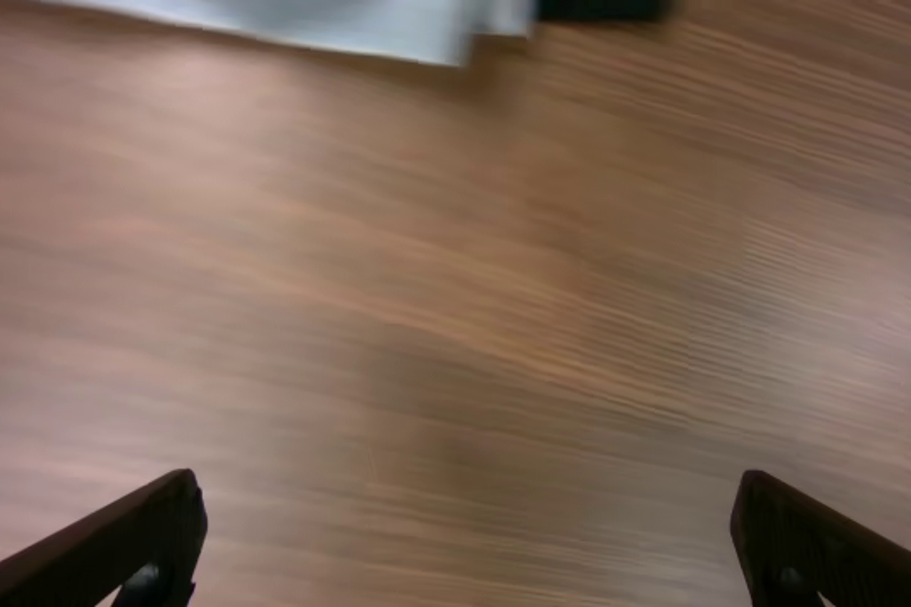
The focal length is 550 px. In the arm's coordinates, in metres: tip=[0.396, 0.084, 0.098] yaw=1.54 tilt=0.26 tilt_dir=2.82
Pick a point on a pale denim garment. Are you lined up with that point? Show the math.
Pale denim garment: pixel (417, 31)
Where the gripper would land: (448, 335)
Error right in the picture: about -0.009 m
Error up in the picture: about 0.093 m
Picture right, in the arm's axes = (cos(yaw), sin(yaw)) = (cos(1.54), sin(1.54)) = (0.031, 1.000)
Picture up, in the arm's axes = (-sin(yaw), cos(yaw)) = (-1.000, 0.031)
Move = error right * picture right + error up * picture up = -0.009 * (0.031, 1.000) + 0.093 * (-1.000, 0.031) = (-0.093, -0.006) m
Target = tip + move = (0.396, 0.084) + (-0.093, -0.006) = (0.303, 0.078) m
Distance to move = sqrt((-0.093)^2 + (-0.006)^2) = 0.093 m
Lined up (within 0.02 m)? 0.093 >= 0.02, so no
